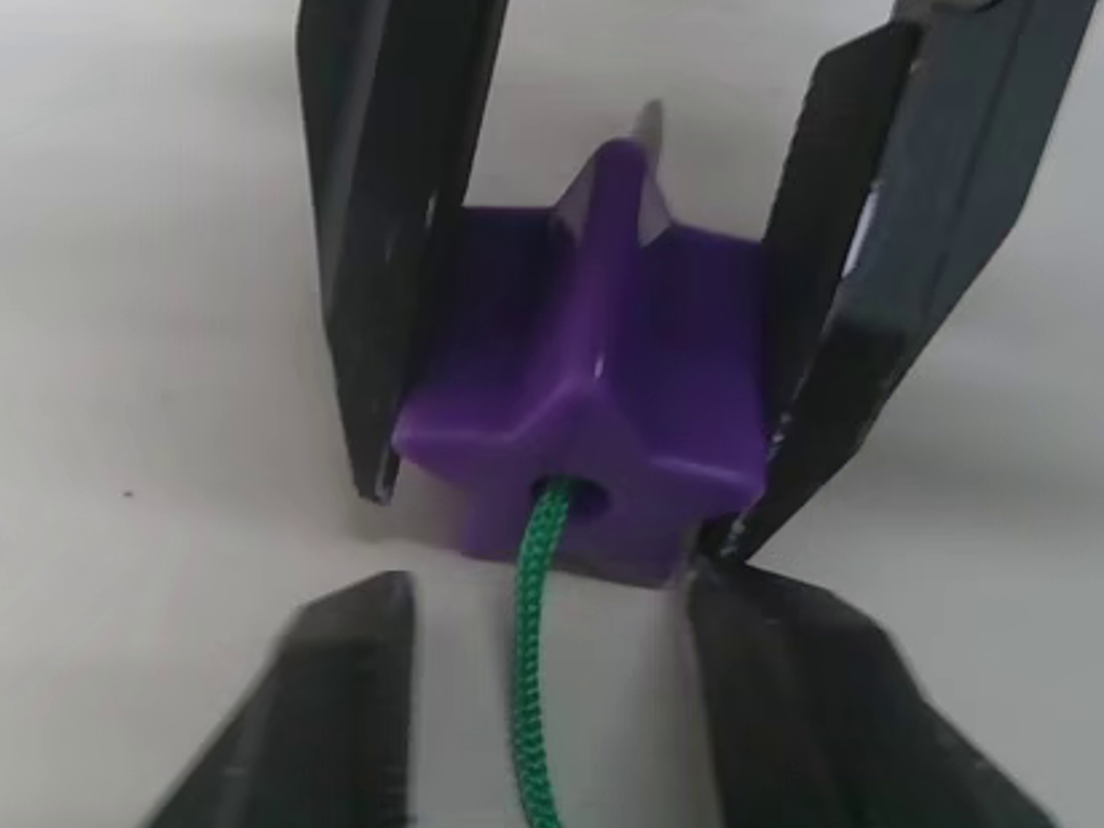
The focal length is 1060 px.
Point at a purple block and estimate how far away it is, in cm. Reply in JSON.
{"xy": [596, 357], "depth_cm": 8.1}
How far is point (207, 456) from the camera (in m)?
0.110
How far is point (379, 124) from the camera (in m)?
0.081
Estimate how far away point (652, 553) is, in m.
0.098
